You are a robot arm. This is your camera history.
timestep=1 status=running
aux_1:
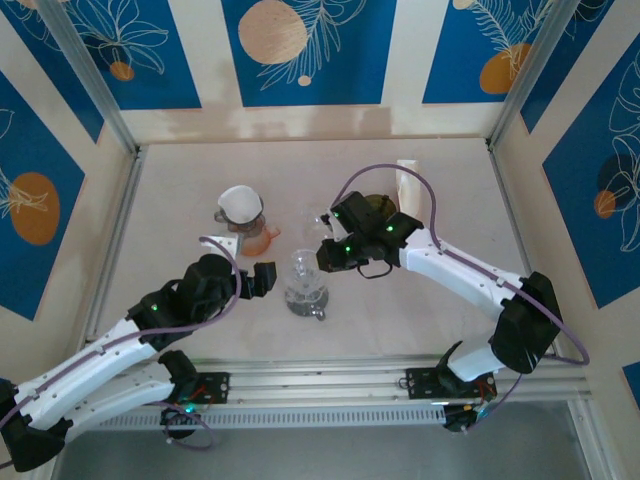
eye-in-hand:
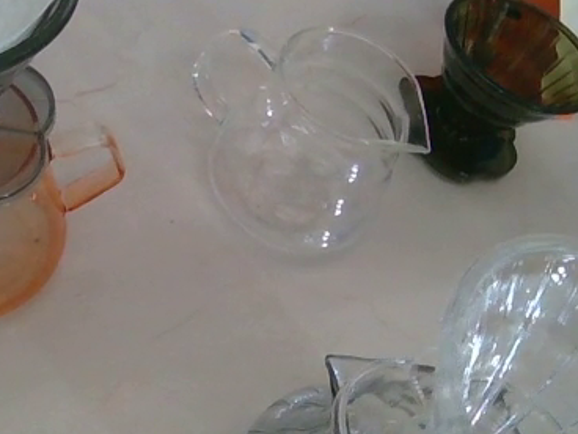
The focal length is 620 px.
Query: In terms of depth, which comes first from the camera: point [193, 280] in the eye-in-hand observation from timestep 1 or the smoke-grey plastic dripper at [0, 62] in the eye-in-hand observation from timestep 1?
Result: smoke-grey plastic dripper at [0, 62] in the eye-in-hand observation from timestep 1
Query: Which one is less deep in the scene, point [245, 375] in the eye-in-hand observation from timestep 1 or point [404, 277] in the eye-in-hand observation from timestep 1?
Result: point [245, 375] in the eye-in-hand observation from timestep 1
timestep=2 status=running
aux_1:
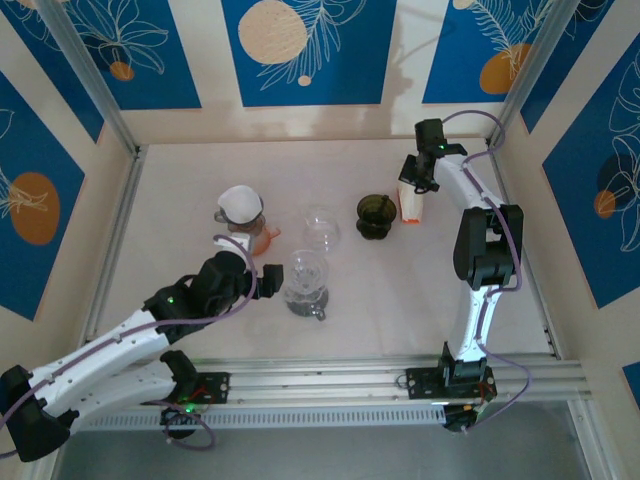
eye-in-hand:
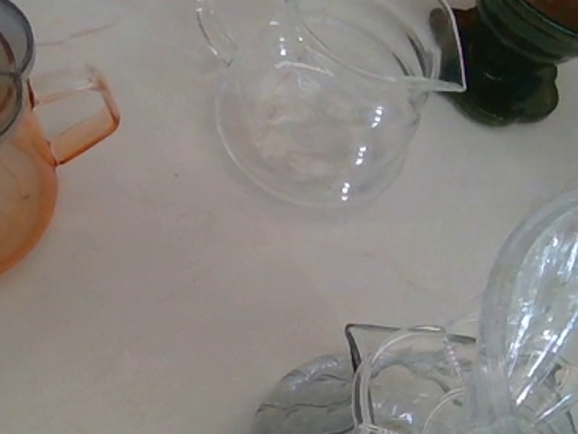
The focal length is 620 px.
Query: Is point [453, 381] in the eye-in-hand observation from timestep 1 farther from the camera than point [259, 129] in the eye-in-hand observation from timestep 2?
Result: no
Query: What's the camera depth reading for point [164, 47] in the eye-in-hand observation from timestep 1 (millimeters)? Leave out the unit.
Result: 418
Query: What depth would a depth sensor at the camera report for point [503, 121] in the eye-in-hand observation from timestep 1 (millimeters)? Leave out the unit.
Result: 408
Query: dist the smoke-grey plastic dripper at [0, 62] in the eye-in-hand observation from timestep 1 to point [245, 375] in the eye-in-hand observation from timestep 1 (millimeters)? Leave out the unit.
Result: 201
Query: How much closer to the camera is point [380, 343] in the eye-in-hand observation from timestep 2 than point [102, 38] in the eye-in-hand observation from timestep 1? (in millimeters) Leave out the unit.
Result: 202
